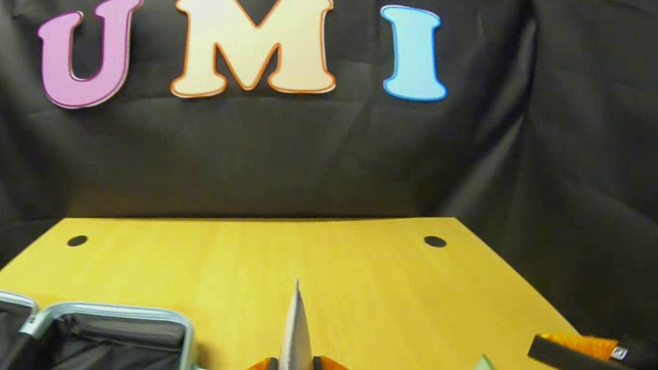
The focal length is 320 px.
1. The tube @ 293,338 — depth? I need it in cm. Leave out the unit.
10
2. Work out how far the wooden table @ 262,269 is from the camera's viewpoint. I need it in cm. Leave out the unit.
52
3. camera to the surface at 101,324 distance pls
I need it in cm. Leave out the unit.
26
4. What is the distance between the camera and the surface at 136,220? I need it in cm. Leave out the unit.
65
5. Looking at this photo, is the surface at 249,364 or the surface at 200,223 farther from where the picture was taken?
surface at 200,223
6. Work out how far the surface at 236,350 is from the camera's viewpoint. I need it in cm. Leave out the unit.
32
